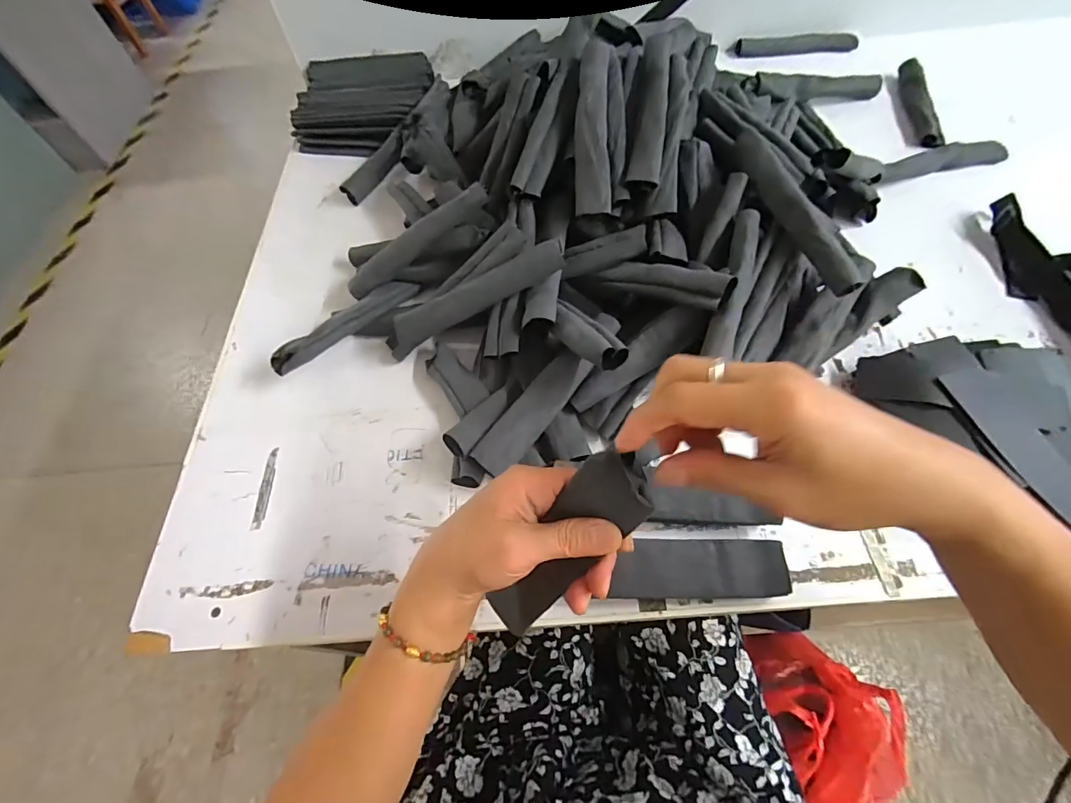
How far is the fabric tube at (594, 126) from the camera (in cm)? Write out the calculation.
Edge pixels: (591, 38), (592, 214)
Physical size ≈ 18.1 cm
Apparent size = sqrt((592 - 591)^2 + (214 - 38)^2) = 176 px
Focal length ≈ 480 px
Depth = focal length * physical size / apparent size = 480 * 18.1 / 176 = 49.4 cm
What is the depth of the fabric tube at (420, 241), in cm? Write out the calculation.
Edge pixels: (349, 291), (484, 190)
Physical size ≈ 18.8 cm
Apparent size = sqrt((484 - 349)^2 + (291 - 190)^2) = 169 px
Depth = focal length * physical size / apparent size = 480 * 18.8 / 169 = 53.4 cm
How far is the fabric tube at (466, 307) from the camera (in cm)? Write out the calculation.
Edge pixels: (389, 343), (560, 247)
Physical size ≈ 19.6 cm
Apparent size = sqrt((560 - 389)^2 + (343 - 247)^2) = 196 px
Depth = focal length * physical size / apparent size = 480 * 19.6 / 196 = 48.0 cm
